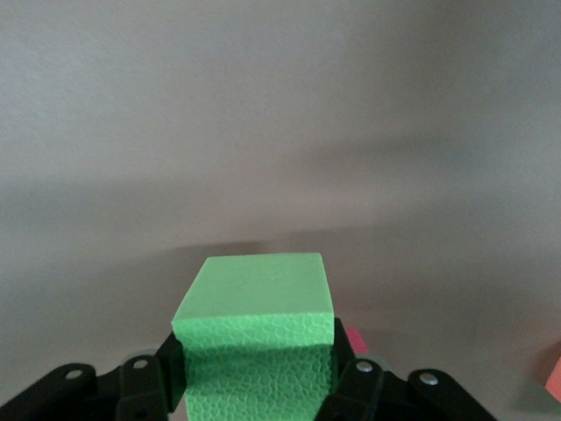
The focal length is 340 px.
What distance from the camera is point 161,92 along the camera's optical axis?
8.36 inches

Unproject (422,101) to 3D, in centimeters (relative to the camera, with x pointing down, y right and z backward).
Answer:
(-7.7, 9.5, -23.0)

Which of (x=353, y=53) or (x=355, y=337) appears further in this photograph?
(x=355, y=337)

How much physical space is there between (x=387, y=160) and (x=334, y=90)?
2.38 inches

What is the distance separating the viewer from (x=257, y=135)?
0.739 feet

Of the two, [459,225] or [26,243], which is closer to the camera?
[26,243]

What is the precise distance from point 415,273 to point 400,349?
0.231 feet

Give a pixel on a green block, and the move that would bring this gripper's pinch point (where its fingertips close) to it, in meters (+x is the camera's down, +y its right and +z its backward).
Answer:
(256,338), offset (-0.018, 0.001, 0.042)

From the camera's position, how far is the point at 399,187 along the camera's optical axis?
0.24 m

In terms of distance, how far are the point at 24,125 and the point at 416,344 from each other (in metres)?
0.33

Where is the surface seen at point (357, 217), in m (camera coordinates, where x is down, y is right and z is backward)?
(0.003, 0.054, -0.248)

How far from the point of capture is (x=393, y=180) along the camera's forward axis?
24.3 centimetres

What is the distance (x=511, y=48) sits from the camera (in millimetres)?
226

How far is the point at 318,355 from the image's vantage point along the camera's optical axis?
0.12 m

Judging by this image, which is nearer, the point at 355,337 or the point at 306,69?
the point at 306,69

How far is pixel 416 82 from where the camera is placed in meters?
0.23

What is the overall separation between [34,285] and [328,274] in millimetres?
211

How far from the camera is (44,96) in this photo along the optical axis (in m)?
0.21
